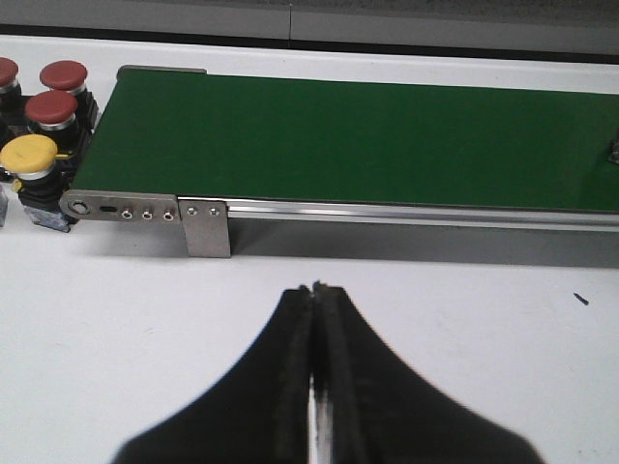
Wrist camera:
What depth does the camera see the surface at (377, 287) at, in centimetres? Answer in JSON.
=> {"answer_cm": 38.2}
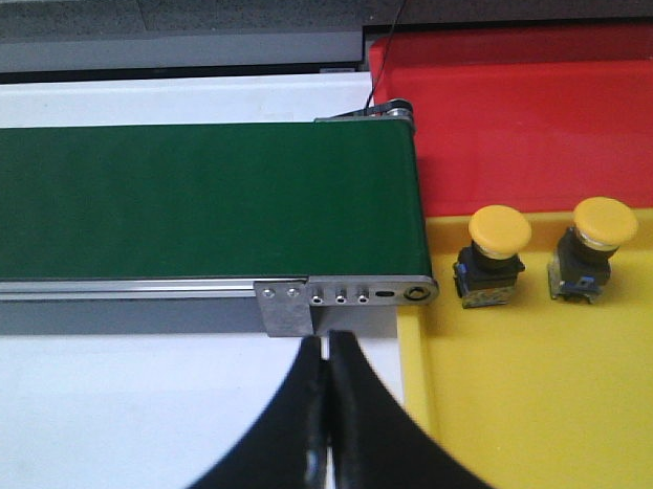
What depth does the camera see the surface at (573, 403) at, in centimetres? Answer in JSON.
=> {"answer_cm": 33.0}
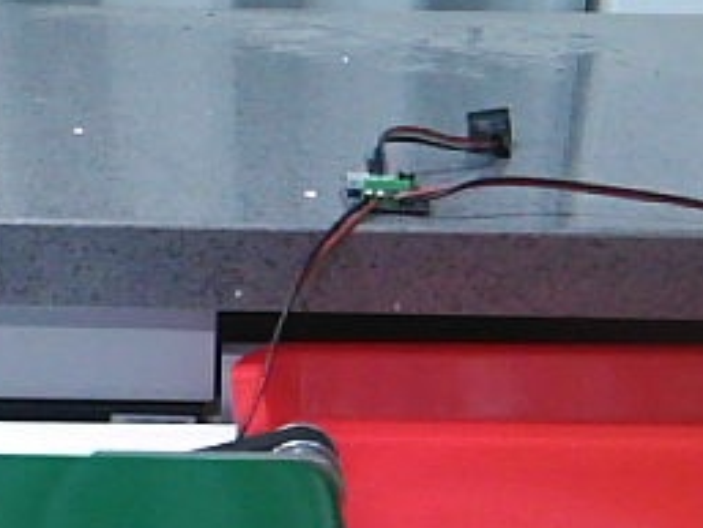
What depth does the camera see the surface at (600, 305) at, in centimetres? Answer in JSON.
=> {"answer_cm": 59.5}
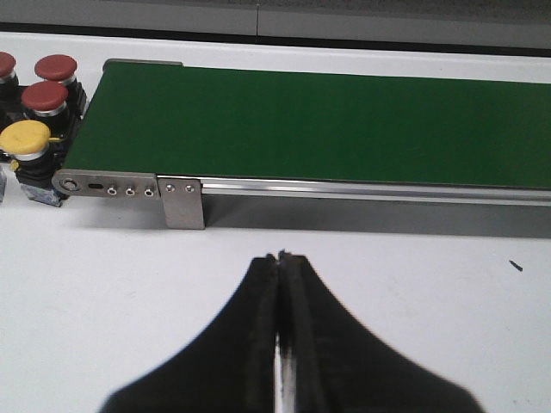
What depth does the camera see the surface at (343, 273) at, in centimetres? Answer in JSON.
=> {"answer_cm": 37.2}
